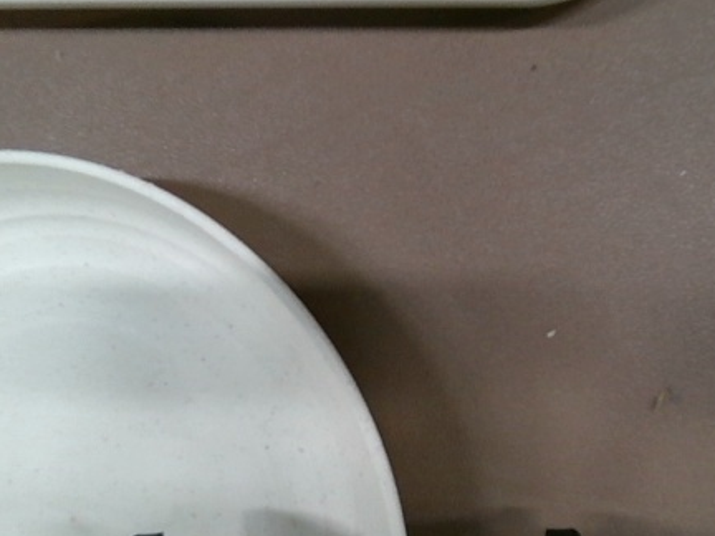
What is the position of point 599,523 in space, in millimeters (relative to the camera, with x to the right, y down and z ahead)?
(60, 64, 152)

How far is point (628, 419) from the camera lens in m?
0.150

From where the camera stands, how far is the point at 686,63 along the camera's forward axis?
145 millimetres

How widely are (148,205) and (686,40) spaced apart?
0.132m

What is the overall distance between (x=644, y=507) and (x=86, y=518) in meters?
0.154

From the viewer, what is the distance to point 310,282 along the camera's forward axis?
169mm

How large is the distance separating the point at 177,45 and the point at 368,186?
6.3 centimetres

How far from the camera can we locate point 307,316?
14.9 cm

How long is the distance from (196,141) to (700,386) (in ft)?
0.465

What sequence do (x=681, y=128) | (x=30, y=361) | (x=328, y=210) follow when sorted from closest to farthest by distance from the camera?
(x=681, y=128) < (x=328, y=210) < (x=30, y=361)

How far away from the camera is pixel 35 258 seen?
0.181m

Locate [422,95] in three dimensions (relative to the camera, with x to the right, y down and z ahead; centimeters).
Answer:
(1.6, -4.2, 16.0)

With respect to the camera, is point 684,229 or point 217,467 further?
point 217,467

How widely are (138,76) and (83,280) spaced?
0.057 metres

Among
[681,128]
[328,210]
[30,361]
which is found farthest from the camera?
[30,361]

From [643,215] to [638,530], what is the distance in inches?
3.04

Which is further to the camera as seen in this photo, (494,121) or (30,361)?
(30,361)

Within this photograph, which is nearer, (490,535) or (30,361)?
(490,535)

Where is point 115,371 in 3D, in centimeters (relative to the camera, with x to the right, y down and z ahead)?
(-6.7, 2.9, 18.1)

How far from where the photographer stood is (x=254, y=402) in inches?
6.67

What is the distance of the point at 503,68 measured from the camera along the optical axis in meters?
0.155

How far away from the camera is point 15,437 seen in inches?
7.47

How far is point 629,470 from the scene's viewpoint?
0.491ft
